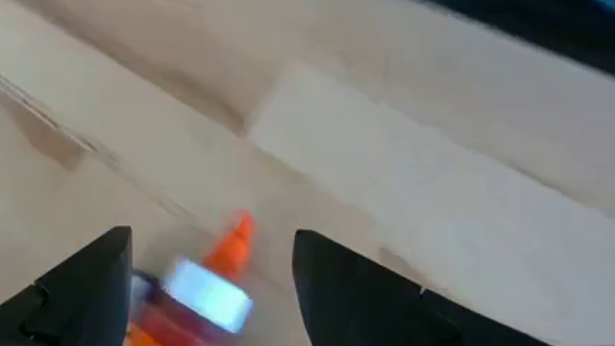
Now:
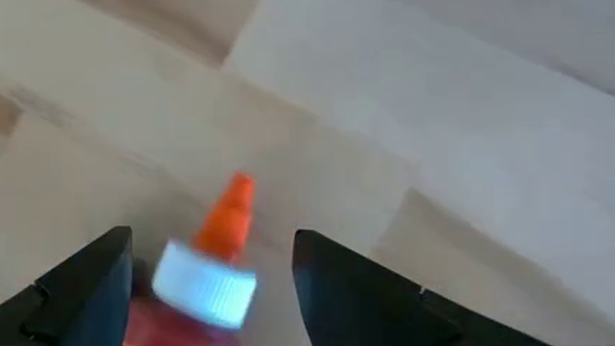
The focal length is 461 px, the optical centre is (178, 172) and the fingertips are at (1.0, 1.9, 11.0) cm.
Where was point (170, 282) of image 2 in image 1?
[178, 282]
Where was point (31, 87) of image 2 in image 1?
[97, 135]
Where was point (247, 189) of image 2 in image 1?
[249, 225]
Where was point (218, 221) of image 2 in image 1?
[223, 247]
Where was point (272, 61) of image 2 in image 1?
[281, 135]
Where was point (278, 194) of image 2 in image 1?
[272, 236]
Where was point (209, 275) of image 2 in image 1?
[211, 281]
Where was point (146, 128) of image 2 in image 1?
[177, 175]
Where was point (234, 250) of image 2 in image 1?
[233, 270]
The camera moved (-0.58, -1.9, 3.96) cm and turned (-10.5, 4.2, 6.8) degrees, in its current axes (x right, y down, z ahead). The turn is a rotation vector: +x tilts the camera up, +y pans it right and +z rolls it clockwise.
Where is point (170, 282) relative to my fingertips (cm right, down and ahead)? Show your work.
In image 1: (178, 282)
Lens distortion: small
Corrected for the turn = (178, 282) rotated by (10.5, -4.2, -6.8) degrees = (152, 197)
Disparity in y = 197 - 282 = -85 px
Pixels from centre = 197 - 172 = 25 px
Depth = (focal length * move down - pixels from centre * move ahead) / disparity = (461 * (-1.9) - 25 * 3.96) / (-85) = (-875.9 - 99) / (-85) = -974.9 / (-85) = 11.5 cm
Right of the camera = (x - centre x) * depth / focal length = (170 - 178) * 11.5 / 461 = -0.2 cm
Down from the camera = (y - centre y) * depth / focal length = (282 - 172) * 11.5 / 461 = 2.7 cm
Offset = (right, down, depth) - fingertips = (-0.2, 2.7, 11.5) - (1.0, 1.9, 11.0) = (-1.2, 0.8, 0.5) cm
Between the fingers? yes
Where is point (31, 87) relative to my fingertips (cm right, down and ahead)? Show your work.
In image 1: (97, 135)
Lens distortion: small
Corrected for the turn = (97, 135) rotated by (10.5, -4.2, -6.8) degrees = (49, 59)
Disparity in y = 59 - 87 = -28 px
Pixels from centre = 59 - 172 = -113 px
Depth = (focal length * move down - pixels from centre * move ahead) / disparity = (461 * (-1.9) - (-113) * 3.96) / (-28) = (-875.9 - (-447.48)) / (-28) = -428.42 / (-28) = 15.3 cm
Right of the camera = (x - centre x) * depth / focal length = (31 - 178) * 15.3 / 461 = -4.9 cm
Down from the camera = (y - centre y) * depth / focal length = (87 - 172) * 15.3 / 461 = -2.8 cm
Offset = (right, down, depth) - fingertips = (-4.9, -2.8, 15.3) - (1.0, 1.9, 11.0) = (-5.9, -4.7, 4.3) cm
Between the fingers? no
